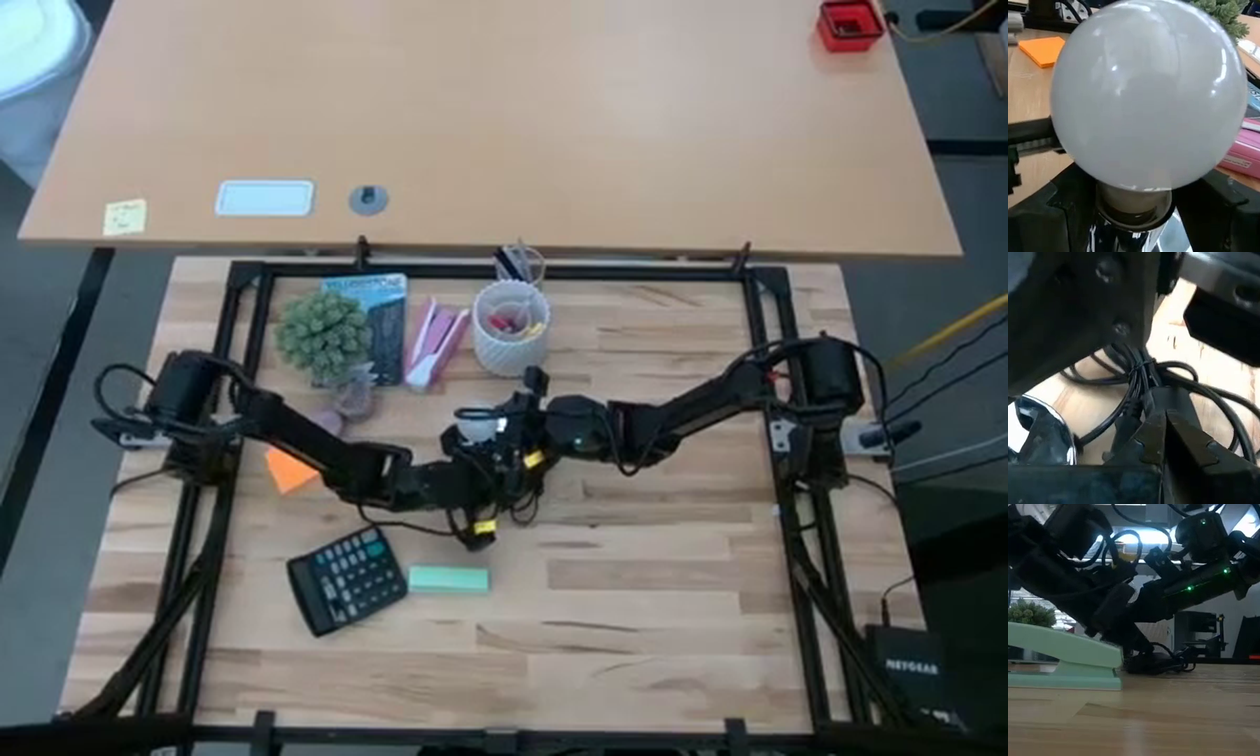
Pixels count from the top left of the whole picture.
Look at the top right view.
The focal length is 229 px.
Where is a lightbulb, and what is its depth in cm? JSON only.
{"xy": [1148, 91], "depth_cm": 5.6}
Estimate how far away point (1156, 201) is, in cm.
8.5
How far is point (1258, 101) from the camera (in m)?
0.354
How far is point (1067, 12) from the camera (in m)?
0.440
